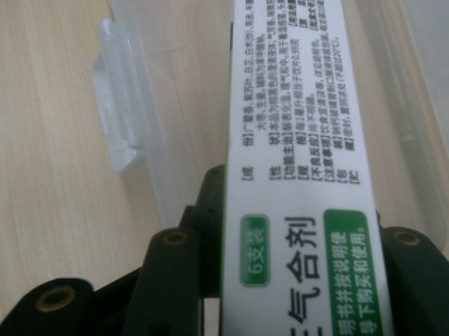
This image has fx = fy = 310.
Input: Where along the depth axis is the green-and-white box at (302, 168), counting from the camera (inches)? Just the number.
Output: 2.8
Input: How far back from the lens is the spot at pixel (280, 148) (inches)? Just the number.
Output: 2.9
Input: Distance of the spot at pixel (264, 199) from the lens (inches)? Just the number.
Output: 2.7
